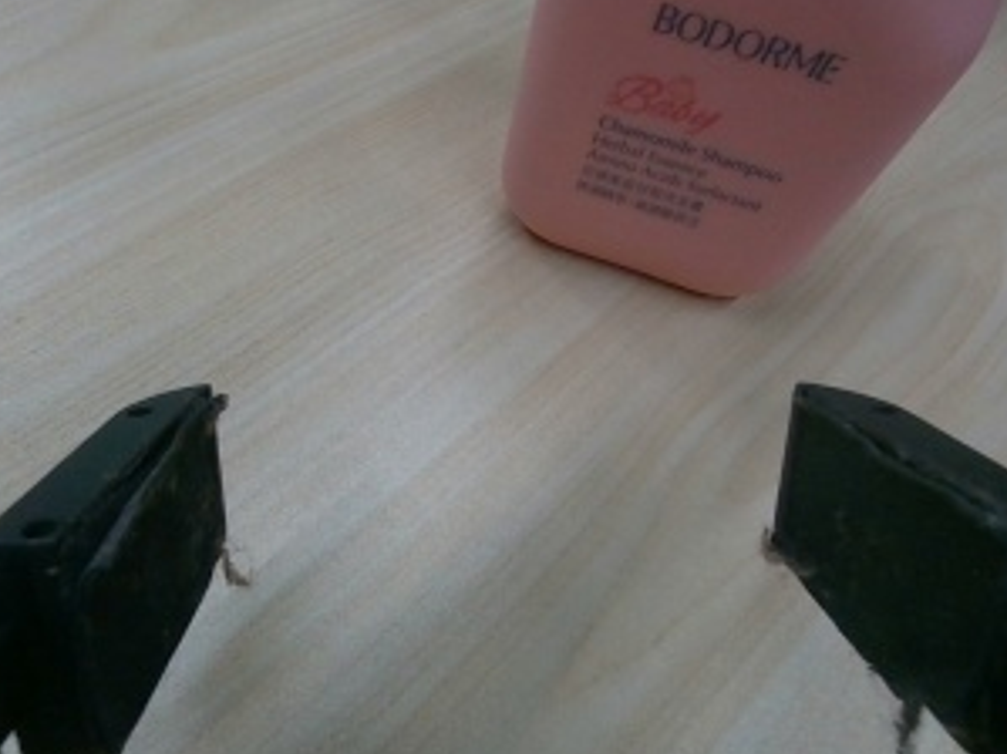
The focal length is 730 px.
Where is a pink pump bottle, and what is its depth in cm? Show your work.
Position in the image: (735, 85)
Endpoints: (513, 131), (914, 131)
Apparent span = 914 - 513 = 401 px
Real span ≈ 6.9 cm
Depth = focal length × real span / apparent span = 730 × 6.9 / 401 = 12.6 cm
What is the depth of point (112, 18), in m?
0.19
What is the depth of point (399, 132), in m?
0.18
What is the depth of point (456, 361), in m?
0.14
